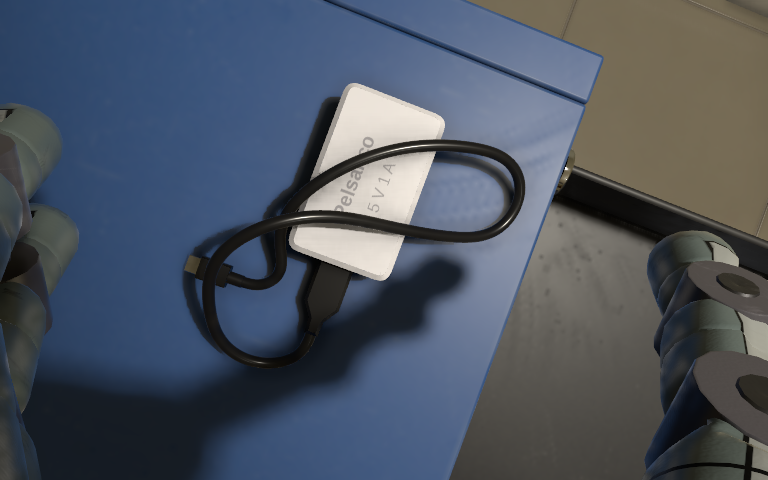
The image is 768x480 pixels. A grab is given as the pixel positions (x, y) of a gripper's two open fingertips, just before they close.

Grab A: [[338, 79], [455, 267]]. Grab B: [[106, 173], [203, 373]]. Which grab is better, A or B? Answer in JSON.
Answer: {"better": "A", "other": "misses"}

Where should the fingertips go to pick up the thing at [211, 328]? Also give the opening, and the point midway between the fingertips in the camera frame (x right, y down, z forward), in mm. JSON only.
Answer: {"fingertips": [[278, 149], [416, 289]], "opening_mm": 74, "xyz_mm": [-14, -7, 212]}

